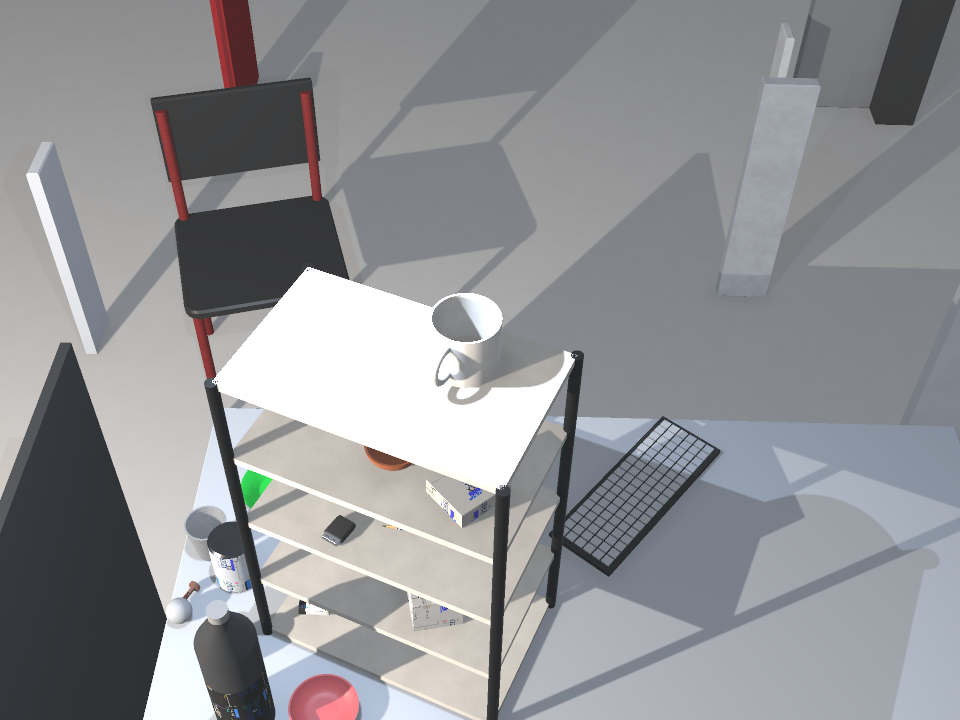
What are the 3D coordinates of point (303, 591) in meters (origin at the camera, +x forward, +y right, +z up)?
(1.765, -0.270, -0.355)

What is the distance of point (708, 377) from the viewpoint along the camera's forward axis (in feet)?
11.475

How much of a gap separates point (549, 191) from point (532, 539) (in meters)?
2.605

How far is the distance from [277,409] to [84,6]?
4.110 meters

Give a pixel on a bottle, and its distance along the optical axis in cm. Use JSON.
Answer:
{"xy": [233, 665], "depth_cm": 159.9}

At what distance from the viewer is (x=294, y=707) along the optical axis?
1.790 m

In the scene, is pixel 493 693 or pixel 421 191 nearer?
pixel 493 693

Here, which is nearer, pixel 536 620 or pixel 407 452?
pixel 407 452

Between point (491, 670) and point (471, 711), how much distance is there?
0.185m

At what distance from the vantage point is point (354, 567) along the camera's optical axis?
1627mm

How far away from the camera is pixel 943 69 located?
4698 millimetres

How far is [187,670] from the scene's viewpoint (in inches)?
72.69

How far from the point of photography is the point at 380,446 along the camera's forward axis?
1394mm

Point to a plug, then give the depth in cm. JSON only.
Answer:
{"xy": [338, 530], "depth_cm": 165.1}

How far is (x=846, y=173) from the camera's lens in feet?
13.808

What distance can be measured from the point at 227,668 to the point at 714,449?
1.002m

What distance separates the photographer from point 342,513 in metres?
1.685

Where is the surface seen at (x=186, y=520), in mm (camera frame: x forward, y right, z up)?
(1952, -497, -272)

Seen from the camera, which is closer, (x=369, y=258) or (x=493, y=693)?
(x=493, y=693)
